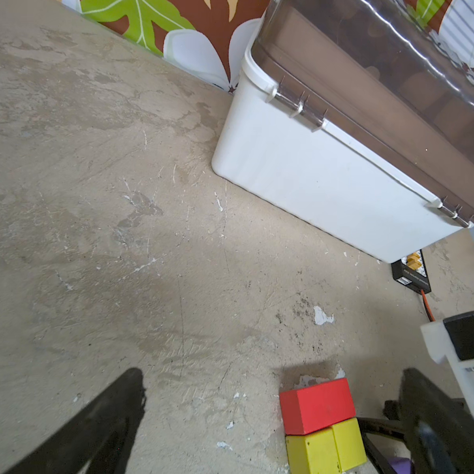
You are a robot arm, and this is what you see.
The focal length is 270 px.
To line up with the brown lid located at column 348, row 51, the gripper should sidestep right.
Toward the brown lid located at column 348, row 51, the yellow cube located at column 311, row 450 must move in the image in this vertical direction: up.
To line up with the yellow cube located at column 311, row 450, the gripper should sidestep right.
